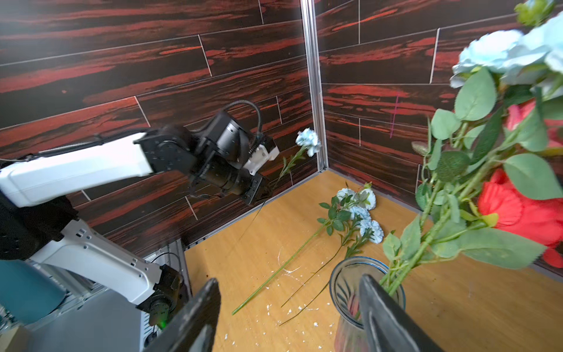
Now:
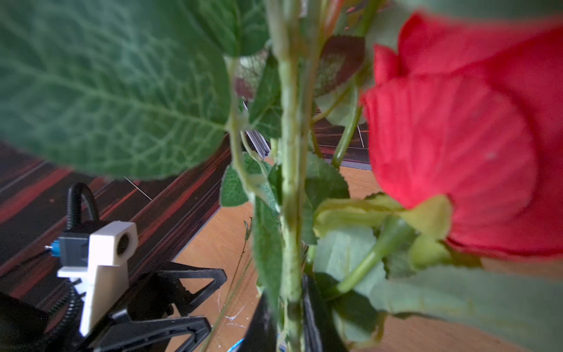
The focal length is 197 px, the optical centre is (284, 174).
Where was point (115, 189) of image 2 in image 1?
hidden
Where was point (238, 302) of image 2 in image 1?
[294, 264]
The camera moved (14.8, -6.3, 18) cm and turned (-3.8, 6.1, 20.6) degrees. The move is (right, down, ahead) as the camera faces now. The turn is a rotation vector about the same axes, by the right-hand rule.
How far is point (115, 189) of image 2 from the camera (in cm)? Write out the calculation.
In image 1: hidden, so can't triangulate
Depth by eye ~ 56.6 cm
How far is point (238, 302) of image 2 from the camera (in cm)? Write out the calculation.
In image 1: (294, 264)
Lens distortion: small, but non-square pixels can throw off triangulation
Depth by eye ~ 43.2 cm
